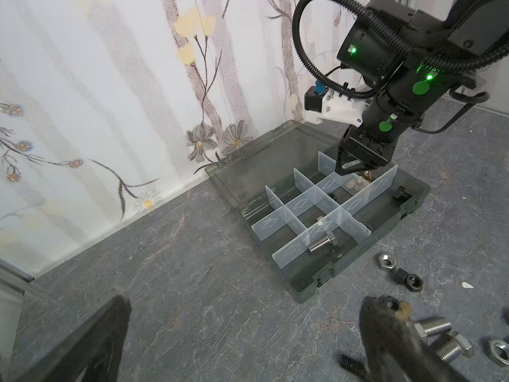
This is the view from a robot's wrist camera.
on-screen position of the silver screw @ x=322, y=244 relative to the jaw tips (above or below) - Above.
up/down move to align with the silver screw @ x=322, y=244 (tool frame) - Down by 195 mm.
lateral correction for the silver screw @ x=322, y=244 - Right.
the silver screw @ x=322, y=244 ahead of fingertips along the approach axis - 244 mm.
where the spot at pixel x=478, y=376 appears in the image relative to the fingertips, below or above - Below.
